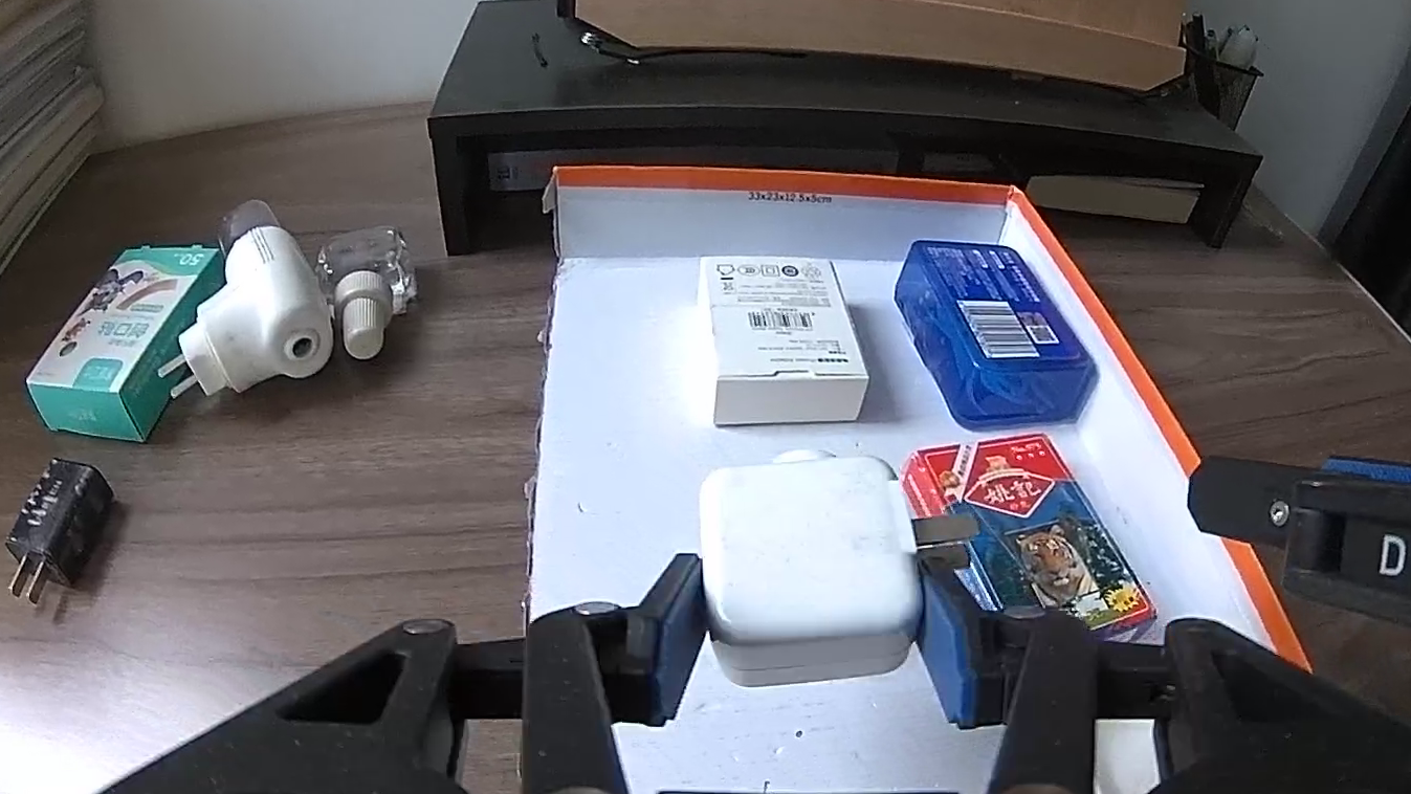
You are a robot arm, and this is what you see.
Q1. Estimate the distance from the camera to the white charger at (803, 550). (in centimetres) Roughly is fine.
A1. About 14 cm.

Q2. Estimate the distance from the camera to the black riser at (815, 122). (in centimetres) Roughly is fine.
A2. About 36 cm.

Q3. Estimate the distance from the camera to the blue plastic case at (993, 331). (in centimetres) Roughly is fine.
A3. About 32 cm.

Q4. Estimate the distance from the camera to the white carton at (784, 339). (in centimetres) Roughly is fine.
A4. About 30 cm.

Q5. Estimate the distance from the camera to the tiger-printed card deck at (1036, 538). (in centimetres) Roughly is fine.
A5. About 26 cm.

